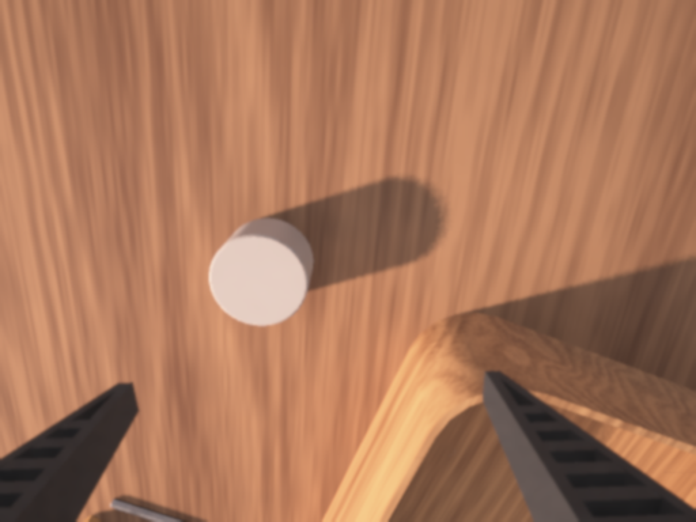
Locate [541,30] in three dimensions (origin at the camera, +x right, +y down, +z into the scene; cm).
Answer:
(7.8, -9.3, 18.0)

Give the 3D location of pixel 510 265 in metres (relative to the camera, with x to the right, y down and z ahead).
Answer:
(0.078, 0.002, 0.214)

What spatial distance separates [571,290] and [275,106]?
6.45 inches

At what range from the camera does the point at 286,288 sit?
0.622 feet

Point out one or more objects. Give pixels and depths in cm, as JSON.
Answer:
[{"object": "cylinder", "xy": [263, 272], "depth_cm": 18.7}]

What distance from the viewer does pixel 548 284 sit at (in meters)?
0.217

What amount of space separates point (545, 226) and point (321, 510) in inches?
8.18

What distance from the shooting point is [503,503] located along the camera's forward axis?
0.859 ft

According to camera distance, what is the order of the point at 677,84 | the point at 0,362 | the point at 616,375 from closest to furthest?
the point at 677,84 < the point at 616,375 < the point at 0,362

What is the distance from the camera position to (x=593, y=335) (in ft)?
0.743

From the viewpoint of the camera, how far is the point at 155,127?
0.194 metres

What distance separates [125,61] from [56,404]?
18.5 centimetres

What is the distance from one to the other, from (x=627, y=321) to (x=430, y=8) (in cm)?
17.5

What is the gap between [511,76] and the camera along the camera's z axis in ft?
0.609

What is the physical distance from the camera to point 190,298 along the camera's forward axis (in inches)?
8.75

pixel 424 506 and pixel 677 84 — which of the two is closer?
pixel 677 84

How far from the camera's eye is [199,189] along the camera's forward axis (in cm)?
20.3

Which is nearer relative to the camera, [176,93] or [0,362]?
[176,93]
